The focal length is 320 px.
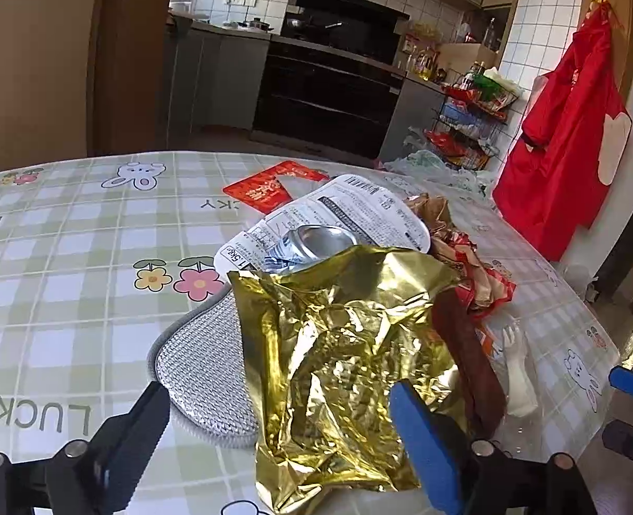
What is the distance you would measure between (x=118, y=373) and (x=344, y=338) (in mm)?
140

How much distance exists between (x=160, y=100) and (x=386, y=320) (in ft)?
4.762

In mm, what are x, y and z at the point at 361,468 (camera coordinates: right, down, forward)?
(25, 102, 132)

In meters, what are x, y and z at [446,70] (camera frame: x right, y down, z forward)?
(0.982, -1.390, 1.930)

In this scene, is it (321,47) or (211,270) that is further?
(321,47)

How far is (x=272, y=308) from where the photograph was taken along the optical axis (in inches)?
5.94

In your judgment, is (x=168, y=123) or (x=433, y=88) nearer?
(x=168, y=123)

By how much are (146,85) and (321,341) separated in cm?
107.0

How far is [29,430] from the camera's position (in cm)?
10.7

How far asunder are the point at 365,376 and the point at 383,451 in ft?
0.132

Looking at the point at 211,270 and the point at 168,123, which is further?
the point at 168,123

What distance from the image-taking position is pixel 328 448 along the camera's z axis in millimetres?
138

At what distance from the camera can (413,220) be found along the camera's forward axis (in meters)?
0.276

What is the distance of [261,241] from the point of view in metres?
0.235

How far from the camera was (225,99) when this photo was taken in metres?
1.954

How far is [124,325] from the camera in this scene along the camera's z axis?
19.2 centimetres

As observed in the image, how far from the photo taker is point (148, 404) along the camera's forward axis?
0.268ft

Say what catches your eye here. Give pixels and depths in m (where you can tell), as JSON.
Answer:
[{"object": "white labelled packet", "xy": [353, 210], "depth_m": 0.266}, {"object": "hanging red apron", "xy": [567, 143]}, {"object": "red card", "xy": [275, 189], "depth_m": 0.315}, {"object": "checked table", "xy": [20, 273], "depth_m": 0.190}, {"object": "crumpled gold foil wrapper", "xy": [343, 362], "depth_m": 0.154}]
